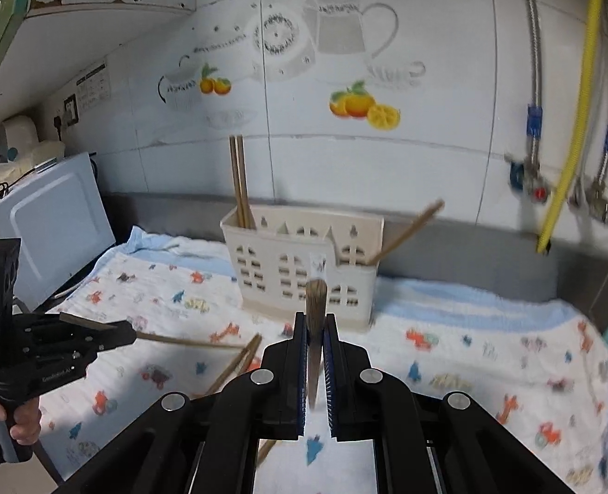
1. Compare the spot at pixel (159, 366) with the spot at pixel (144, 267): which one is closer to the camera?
the spot at pixel (159, 366)
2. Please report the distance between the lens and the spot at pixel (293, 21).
0.313 meters
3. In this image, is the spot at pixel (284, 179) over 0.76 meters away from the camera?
no
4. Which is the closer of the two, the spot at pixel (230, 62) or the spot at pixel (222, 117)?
the spot at pixel (230, 62)
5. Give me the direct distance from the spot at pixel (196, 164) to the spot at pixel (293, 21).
0.313 meters
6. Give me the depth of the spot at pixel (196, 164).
0.501 meters
